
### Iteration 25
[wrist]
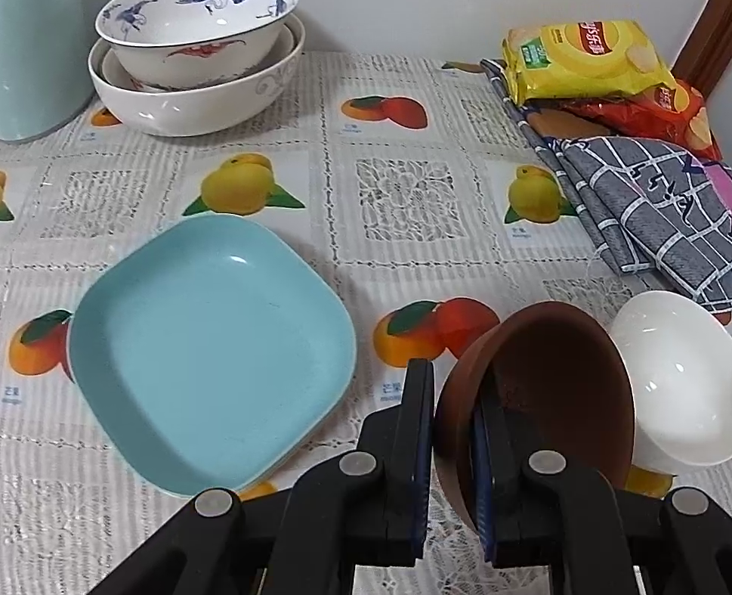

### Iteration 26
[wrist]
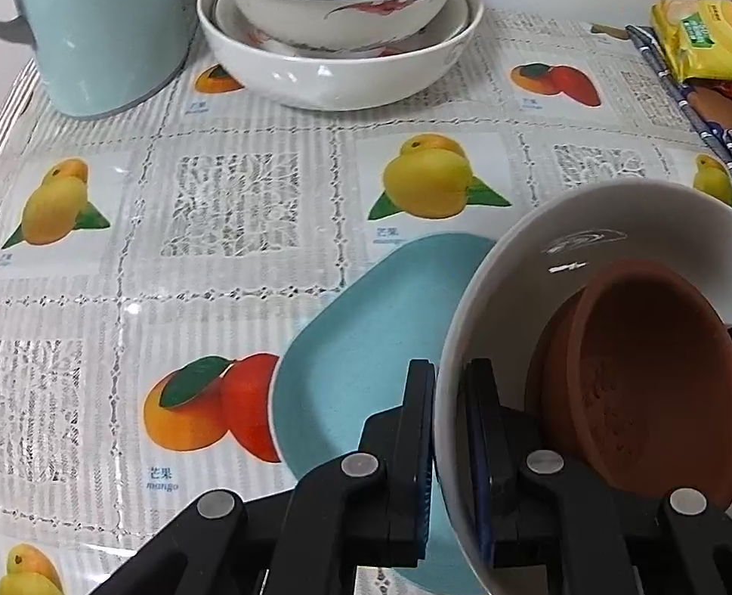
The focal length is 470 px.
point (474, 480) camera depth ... 8cm.
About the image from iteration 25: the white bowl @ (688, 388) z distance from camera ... 27cm.
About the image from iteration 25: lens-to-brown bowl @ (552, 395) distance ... 13cm.
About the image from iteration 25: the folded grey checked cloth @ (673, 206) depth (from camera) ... 36cm.
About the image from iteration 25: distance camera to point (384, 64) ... 47cm.
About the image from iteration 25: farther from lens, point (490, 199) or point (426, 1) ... Point (426, 1).
